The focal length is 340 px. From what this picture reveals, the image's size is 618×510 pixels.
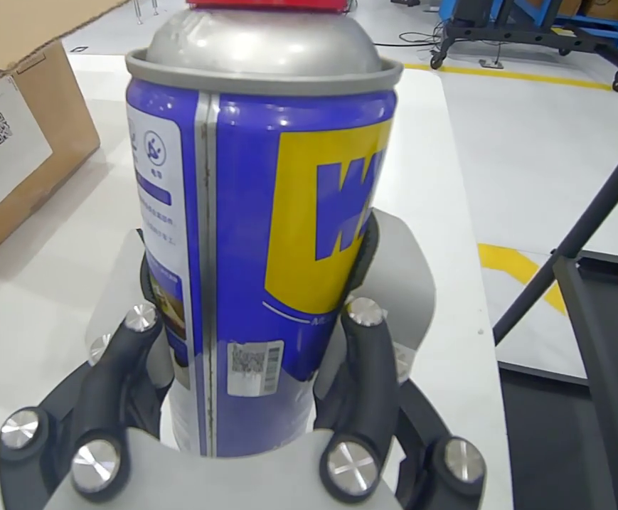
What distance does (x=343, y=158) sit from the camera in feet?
0.221

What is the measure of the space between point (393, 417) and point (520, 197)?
1.554 m

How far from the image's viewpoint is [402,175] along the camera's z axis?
0.321m

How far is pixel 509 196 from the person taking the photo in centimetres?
139.0

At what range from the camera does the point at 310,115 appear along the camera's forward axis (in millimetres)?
60

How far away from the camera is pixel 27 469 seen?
57 mm

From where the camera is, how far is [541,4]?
218.9 centimetres

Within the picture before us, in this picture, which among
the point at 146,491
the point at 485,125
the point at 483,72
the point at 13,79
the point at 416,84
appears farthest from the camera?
the point at 483,72

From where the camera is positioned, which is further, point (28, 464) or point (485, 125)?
point (485, 125)

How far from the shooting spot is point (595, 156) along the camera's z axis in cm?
158.7

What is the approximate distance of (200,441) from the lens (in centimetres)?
11.3

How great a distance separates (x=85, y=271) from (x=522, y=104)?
7.203ft

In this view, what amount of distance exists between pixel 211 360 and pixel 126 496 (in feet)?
0.134

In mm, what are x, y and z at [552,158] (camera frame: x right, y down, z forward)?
(1028, -406, 1558)

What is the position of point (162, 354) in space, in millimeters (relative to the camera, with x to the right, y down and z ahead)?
(-39, 27, 87)

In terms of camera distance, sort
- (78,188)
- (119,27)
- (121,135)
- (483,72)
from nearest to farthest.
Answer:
(78,188) < (121,135) < (483,72) < (119,27)

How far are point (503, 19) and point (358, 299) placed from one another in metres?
2.777

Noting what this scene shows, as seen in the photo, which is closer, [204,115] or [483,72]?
[204,115]

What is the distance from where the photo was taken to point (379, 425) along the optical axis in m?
0.068

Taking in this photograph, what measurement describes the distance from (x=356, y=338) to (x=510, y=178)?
5.306ft

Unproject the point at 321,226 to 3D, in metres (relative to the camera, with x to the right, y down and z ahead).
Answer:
(0.002, -0.006, 0.074)

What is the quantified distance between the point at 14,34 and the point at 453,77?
232.6cm

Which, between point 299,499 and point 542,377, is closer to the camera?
point 299,499
